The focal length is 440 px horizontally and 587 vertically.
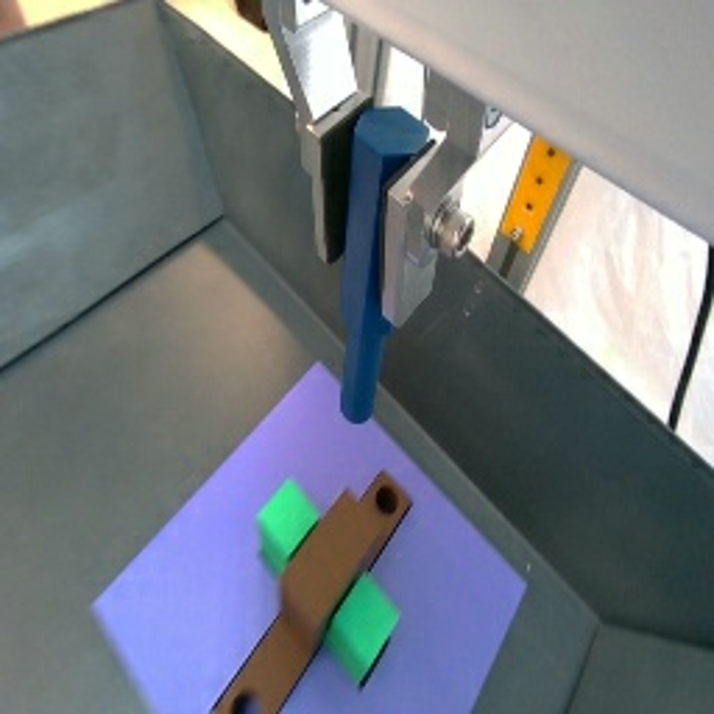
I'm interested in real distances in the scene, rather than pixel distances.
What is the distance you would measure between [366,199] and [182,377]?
14.69 inches

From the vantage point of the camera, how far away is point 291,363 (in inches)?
18.77

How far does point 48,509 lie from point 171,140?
13.12 inches

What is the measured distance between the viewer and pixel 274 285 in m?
0.525

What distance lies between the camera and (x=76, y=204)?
46.6 centimetres

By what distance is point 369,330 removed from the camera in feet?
0.530

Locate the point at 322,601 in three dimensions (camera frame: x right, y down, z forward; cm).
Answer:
(-1.5, 10.4, 24.5)

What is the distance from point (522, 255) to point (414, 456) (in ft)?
0.587

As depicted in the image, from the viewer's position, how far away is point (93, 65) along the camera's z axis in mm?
474

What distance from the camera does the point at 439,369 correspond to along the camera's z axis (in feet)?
1.401

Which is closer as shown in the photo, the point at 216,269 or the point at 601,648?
the point at 601,648

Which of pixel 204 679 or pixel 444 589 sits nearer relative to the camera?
pixel 204 679

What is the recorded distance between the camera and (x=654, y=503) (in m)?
0.333

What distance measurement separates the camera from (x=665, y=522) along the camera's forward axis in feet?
1.088

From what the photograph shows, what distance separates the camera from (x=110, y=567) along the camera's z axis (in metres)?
0.362

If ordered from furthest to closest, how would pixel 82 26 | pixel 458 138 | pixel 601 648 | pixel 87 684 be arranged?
pixel 82 26 → pixel 601 648 → pixel 87 684 → pixel 458 138

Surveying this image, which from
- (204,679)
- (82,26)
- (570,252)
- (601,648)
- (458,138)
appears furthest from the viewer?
(82,26)

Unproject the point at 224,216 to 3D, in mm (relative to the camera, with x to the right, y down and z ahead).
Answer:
(-162, -137, 565)

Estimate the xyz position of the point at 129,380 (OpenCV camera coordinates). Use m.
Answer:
(-0.225, 0.019, 0.443)

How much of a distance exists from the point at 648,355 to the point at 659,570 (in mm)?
136

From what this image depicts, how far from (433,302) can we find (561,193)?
0.133 m

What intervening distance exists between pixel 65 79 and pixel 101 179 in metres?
0.082
